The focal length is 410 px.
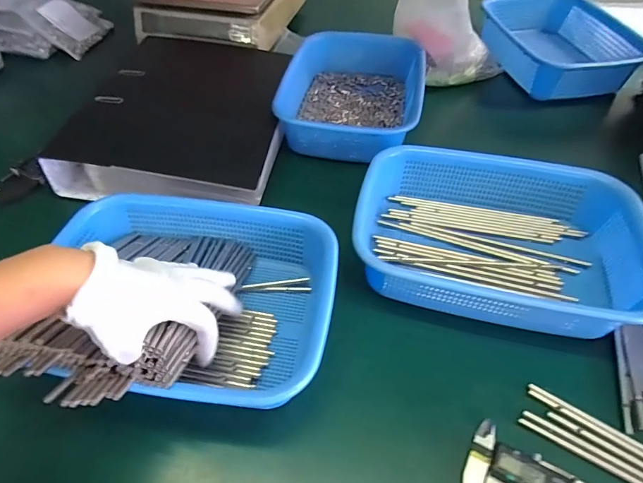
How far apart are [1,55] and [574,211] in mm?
977

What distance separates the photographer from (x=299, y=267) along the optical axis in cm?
47.0

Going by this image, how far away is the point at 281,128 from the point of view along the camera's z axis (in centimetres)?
58.1

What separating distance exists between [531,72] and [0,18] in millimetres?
951

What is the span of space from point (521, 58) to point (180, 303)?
66.6cm

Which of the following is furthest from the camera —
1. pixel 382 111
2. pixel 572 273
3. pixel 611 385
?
pixel 382 111

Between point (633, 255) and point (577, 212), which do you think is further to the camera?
point (577, 212)

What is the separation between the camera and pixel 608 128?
0.740 m

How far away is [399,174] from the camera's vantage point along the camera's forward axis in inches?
20.83

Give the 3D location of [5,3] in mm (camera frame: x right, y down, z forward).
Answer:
(-611, -458, 759)

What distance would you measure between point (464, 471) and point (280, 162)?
0.443m

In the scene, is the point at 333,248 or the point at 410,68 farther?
the point at 410,68

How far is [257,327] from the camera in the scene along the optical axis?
16.50 inches

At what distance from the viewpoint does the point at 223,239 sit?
46.6 centimetres

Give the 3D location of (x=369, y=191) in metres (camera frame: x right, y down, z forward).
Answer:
(0.053, -0.056, 0.470)

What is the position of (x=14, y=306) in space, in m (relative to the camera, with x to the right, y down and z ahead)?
(-0.182, 0.039, 0.234)

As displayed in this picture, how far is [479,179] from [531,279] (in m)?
0.140

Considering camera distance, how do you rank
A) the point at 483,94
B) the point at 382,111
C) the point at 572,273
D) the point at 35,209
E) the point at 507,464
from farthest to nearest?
the point at 483,94 → the point at 382,111 → the point at 35,209 → the point at 572,273 → the point at 507,464

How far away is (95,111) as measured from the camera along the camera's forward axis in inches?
21.38

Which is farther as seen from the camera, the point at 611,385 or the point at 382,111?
the point at 382,111

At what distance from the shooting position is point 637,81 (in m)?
0.692

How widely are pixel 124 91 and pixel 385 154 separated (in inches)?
15.67

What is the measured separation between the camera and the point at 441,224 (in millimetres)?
514
